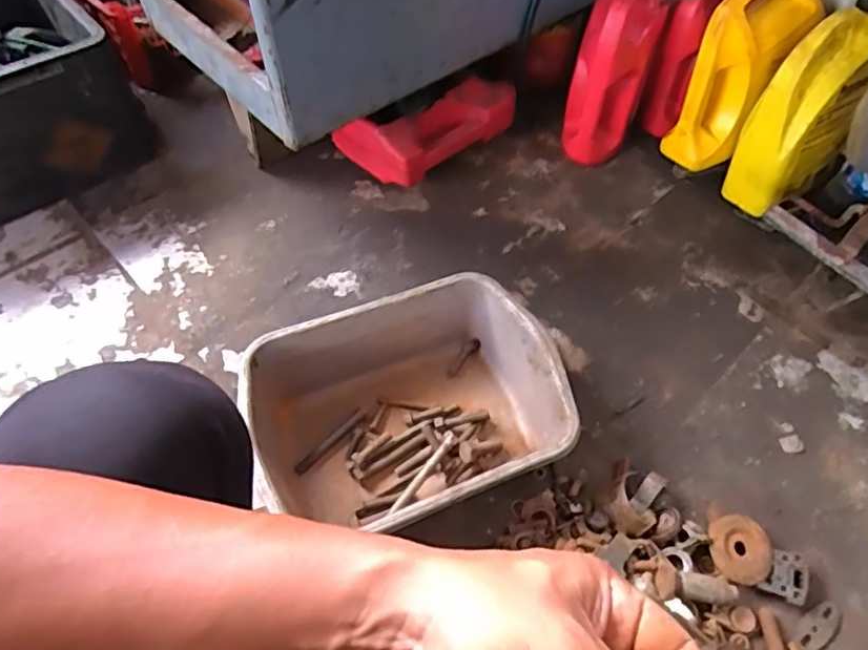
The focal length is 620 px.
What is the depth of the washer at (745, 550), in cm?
68.7
